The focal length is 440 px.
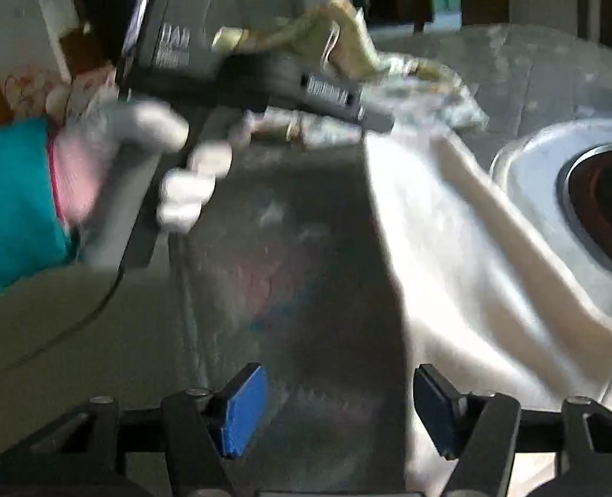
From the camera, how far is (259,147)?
393 millimetres

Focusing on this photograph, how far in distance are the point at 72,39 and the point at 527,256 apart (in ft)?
15.374

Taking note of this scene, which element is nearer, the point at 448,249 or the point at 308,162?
the point at 448,249

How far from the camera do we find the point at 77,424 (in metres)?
0.077

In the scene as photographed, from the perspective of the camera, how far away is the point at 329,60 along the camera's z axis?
47.3 cm

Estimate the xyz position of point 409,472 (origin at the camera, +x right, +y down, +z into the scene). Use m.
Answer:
(0.037, 0.083, 0.145)

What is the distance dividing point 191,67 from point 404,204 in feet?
0.497

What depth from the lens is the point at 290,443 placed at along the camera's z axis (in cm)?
16.7

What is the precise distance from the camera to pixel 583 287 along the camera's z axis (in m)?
0.199

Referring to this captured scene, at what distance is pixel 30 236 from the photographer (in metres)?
0.221

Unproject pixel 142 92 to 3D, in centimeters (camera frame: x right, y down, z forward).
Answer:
(-8.8, -8.3, 21.2)

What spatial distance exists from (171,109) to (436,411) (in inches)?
7.74

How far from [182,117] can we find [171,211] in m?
0.053

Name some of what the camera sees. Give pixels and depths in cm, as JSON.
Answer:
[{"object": "white garment", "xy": [487, 271], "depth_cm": 21.8}]

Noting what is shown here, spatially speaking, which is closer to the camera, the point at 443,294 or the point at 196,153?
the point at 443,294

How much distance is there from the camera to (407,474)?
14.6cm

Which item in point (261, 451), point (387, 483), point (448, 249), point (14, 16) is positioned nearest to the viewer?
point (387, 483)

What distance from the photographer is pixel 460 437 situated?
0.089 metres
